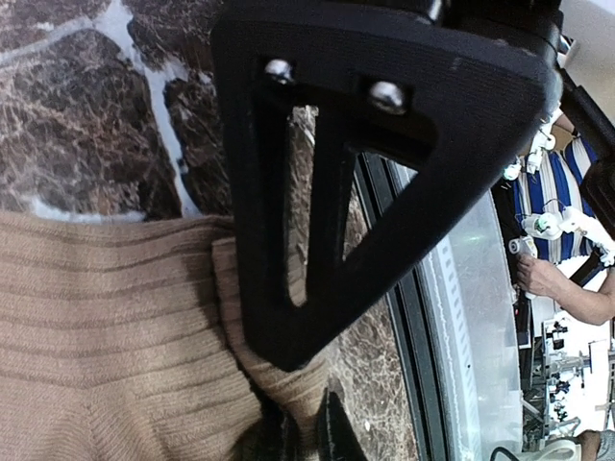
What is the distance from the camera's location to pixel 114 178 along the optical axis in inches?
2.95

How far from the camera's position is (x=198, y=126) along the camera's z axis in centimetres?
9.9

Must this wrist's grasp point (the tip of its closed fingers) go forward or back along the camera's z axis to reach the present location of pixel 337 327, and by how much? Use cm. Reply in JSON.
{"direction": "back", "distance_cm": 2.3}

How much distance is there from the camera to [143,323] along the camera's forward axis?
0.067m

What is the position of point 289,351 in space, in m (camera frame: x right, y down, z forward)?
(-0.002, 0.029, 0.077)

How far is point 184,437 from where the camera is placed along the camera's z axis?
0.208 feet

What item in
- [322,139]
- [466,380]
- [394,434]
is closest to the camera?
[322,139]

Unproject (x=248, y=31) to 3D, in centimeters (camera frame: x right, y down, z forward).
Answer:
(-1.0, -4.0, 5.7)

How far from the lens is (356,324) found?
0.139 m

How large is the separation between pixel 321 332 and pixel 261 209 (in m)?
0.030

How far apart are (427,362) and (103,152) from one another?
0.202 metres

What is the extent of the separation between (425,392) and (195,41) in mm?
218

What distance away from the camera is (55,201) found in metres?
0.062

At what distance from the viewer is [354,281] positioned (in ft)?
0.212

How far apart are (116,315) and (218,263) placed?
2.9 cm

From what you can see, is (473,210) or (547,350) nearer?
(473,210)

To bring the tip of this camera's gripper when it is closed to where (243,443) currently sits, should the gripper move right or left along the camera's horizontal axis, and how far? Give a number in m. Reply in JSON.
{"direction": "left", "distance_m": 0.017}

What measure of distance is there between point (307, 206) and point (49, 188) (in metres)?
0.092

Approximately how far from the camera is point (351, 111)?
0.201ft

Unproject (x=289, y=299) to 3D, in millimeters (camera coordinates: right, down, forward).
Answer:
(-2, 16, 79)

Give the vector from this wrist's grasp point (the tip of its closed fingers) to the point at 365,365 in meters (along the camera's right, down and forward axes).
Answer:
(0.027, 0.006, 0.045)

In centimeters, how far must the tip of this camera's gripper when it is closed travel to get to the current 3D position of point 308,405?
1.5

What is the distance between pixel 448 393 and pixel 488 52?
9.26 inches

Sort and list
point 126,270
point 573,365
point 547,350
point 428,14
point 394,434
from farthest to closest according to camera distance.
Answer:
point 547,350
point 573,365
point 394,434
point 126,270
point 428,14

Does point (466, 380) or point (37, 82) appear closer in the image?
point (37, 82)

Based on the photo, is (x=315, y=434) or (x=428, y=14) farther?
(x=315, y=434)

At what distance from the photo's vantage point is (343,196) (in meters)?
0.101
